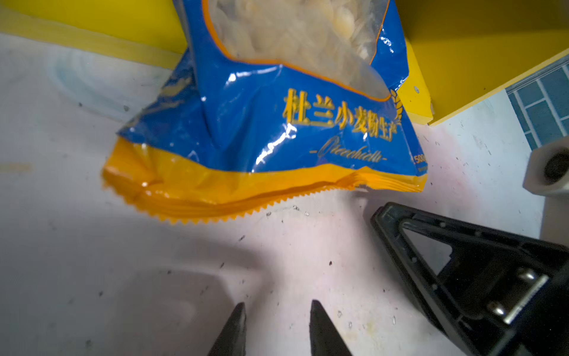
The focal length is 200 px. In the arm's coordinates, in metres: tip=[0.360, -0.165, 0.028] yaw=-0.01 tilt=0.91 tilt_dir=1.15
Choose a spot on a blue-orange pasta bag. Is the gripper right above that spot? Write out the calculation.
Blue-orange pasta bag: at (275, 117)
Going straight down, the gripper lands at: (259, 305)
Gap right in the image ≈ -0.021 m, after correcting for the viewing angle (in raw pixels, the point is right of the landing spot)
Gap up in the image ≈ 0.066 m
Image right, in the arm's axes = (cos(yaw), sin(yaw)) = (cos(-0.01), sin(-0.01)) = (1.000, -0.010)
Image up, in the arm's axes = (-sin(yaw), cos(yaw)) = (0.010, 1.000)
Move = gap right × image right + gap up × image up = -0.021 × (1.000, -0.010) + 0.066 × (0.010, 1.000) = (-0.020, 0.066) m
Goal = tip + move = (0.360, -0.165) + (-0.020, 0.066) = (0.340, -0.099) m
Distance to move = √((-0.020)² + 0.066²) = 0.069 m
Lined up (within 0.02 m)? 0.069 ≥ 0.02, so no
